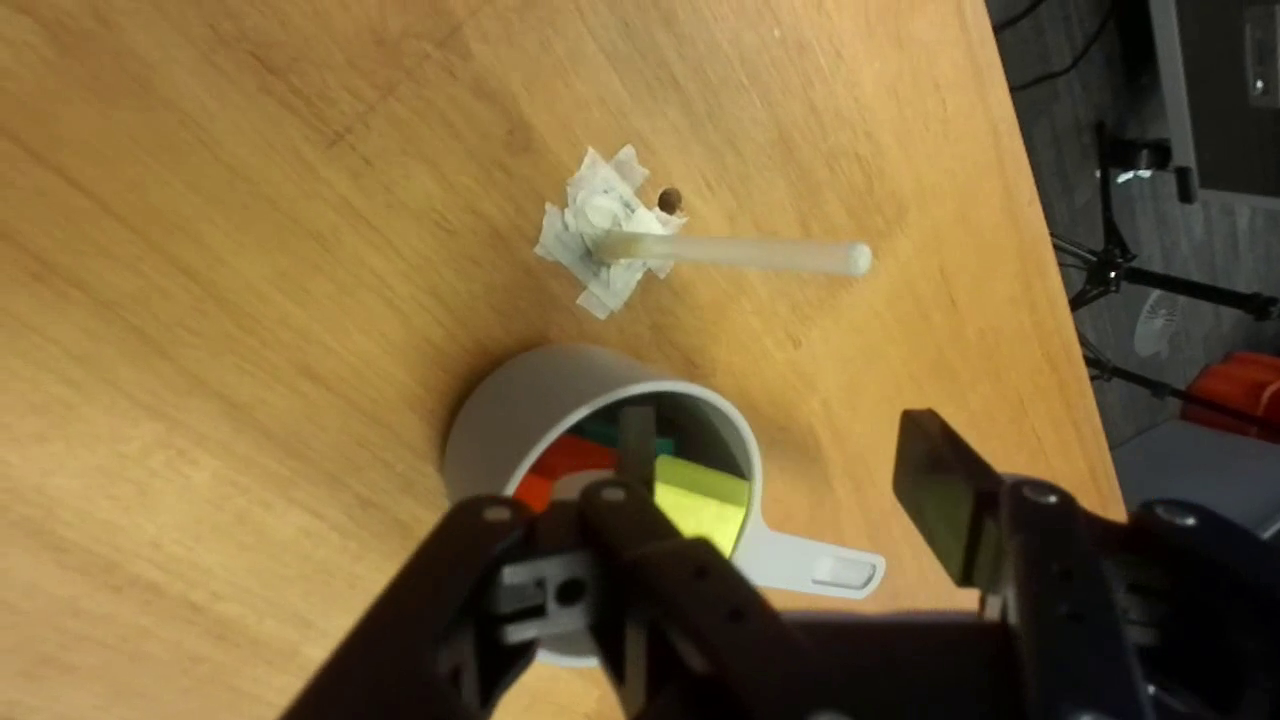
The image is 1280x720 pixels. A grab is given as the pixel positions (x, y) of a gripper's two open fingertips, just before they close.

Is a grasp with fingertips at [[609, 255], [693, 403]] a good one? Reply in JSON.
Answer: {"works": false, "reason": "misses"}

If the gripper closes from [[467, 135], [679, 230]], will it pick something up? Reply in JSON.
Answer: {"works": false, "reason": "misses"}

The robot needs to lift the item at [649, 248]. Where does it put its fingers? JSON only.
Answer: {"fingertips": [[705, 232], [796, 285]]}

